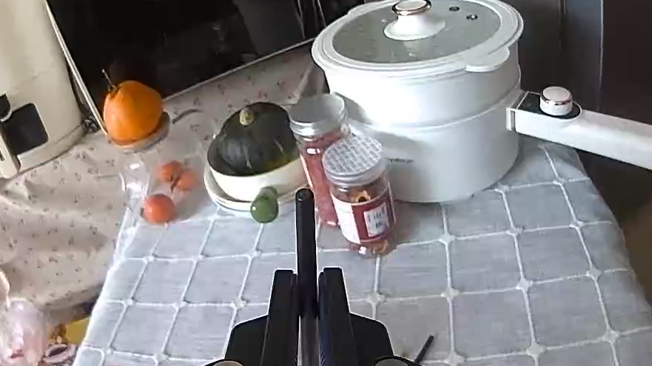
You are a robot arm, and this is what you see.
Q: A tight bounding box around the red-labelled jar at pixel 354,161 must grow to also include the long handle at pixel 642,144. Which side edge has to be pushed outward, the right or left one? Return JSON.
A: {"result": "right"}
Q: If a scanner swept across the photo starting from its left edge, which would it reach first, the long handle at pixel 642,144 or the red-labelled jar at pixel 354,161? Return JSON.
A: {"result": "the red-labelled jar"}
